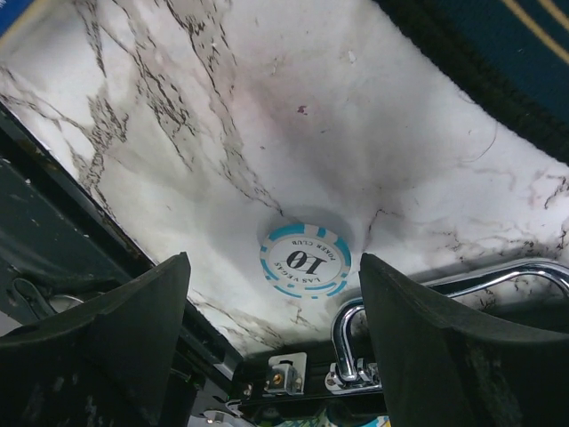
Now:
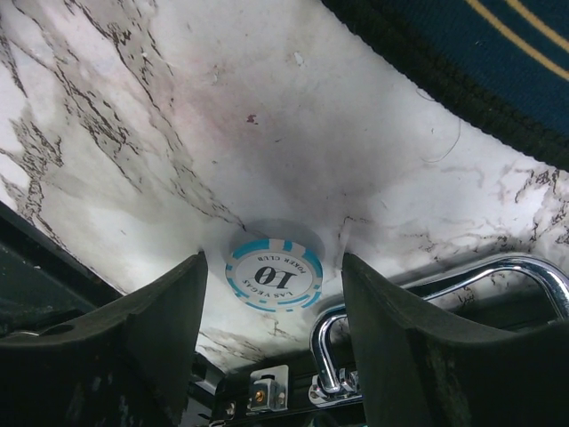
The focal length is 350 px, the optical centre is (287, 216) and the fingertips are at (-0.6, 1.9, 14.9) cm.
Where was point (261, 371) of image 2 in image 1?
[280, 357]
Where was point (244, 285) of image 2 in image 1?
[276, 267]
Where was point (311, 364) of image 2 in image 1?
[330, 353]
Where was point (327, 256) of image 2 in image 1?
[356, 247]
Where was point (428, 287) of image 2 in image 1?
[451, 286]
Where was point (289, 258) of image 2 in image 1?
[321, 244]
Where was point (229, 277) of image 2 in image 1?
[263, 258]
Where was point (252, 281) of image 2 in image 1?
[284, 264]
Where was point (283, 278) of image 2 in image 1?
[313, 264]
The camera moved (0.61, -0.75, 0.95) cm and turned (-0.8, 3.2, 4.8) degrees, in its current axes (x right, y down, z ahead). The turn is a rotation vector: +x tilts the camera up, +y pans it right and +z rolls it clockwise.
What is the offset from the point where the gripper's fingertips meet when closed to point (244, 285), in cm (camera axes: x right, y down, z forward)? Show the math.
Match in image 1: (276, 267)
Lens distortion: small
Corrected for the turn = (276, 267) rotated by (0.8, -3.2, -4.8) degrees = (261, 264)
Shift in y = 264 − 285 = -21 px
Pixels from centre = 264 − 216 = 48 px
Depth = (focal length × move down − pixels from centre × move ahead) ÷ shift = (350 × (-0.75) − 48 × 0.95) ÷ (-21) = (-262.5 − 45.6) ÷ (-21) = -308.1 ÷ (-21) = 14.7 cm
Right of the camera = (x − centre x) × depth ÷ focal length = (244 − 287) × 14.7 ÷ 350 = -1.8 cm
Down from the camera = (y − centre y) × depth ÷ focal length = (285 − 216) × 14.7 ÷ 350 = 2.9 cm
Offset = (right, down, depth) − fingertips = (-1.8, 2.9, 14.7) − (-0.6, 1.9, 14.9) = (-1.2, 1.0, -0.2) cm
Would the fingertips close on that exact spot? yes
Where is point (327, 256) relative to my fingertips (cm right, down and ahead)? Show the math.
Match in image 1: (356, 247)
Lens distortion: small
Corrected for the turn = (356, 247) rotated by (0.8, -3.2, -4.8) degrees = (338, 237)
Shift in y = 237 − 256 = -19 px
Pixels from centre = 237 − 216 = 21 px
Depth = (focal length × move down − pixels from centre × move ahead) ÷ shift = (350 × (-0.75) − 21 × 0.95) ÷ (-19) = (-262.5 − 19.95) ÷ (-19) = -282.45 ÷ (-19) = 14.9 cm
Right of the camera = (x − centre x) × depth ÷ focal length = (327 − 287) × 14.9 ÷ 350 = 1.7 cm
Down from the camera = (y − centre y) × depth ÷ focal length = (256 − 216) × 14.9 ÷ 350 = 1.7 cm
Offset = (right, down, depth) − fingertips = (1.7, 1.7, 14.9) − (-0.6, 1.9, 14.9) = (2.3, -0.2, 0.0) cm
Would the fingertips close on that exact spot? maybe
